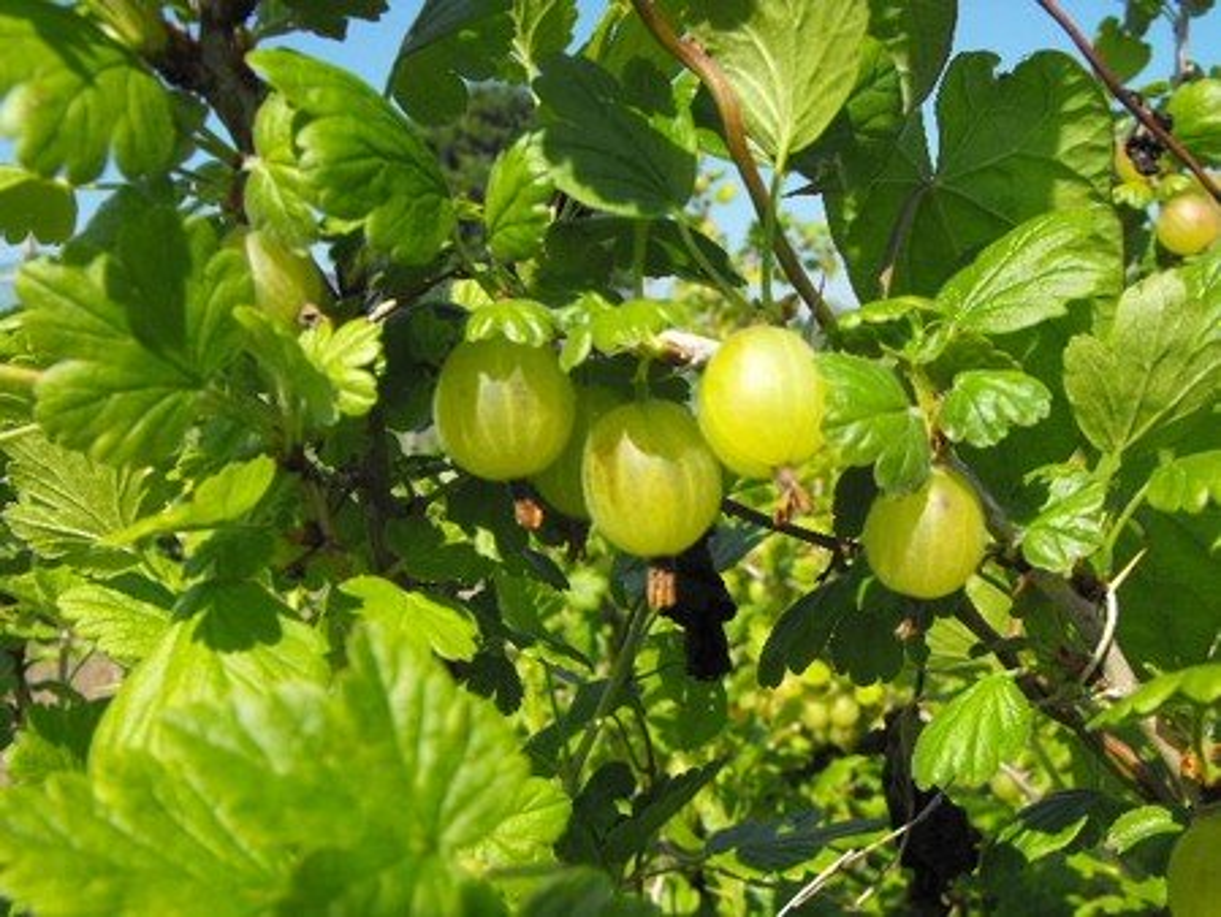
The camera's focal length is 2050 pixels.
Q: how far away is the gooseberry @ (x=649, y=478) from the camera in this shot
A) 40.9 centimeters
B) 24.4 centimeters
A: B
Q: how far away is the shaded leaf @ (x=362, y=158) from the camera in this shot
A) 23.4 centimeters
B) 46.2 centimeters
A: A
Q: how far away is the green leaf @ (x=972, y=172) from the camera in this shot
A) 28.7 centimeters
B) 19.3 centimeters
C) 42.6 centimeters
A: A
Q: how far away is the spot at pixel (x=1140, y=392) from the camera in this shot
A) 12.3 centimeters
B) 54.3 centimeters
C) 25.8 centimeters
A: C
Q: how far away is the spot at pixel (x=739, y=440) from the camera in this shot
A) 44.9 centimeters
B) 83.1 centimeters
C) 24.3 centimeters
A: C
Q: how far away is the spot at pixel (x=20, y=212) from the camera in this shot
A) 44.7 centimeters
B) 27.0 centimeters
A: B
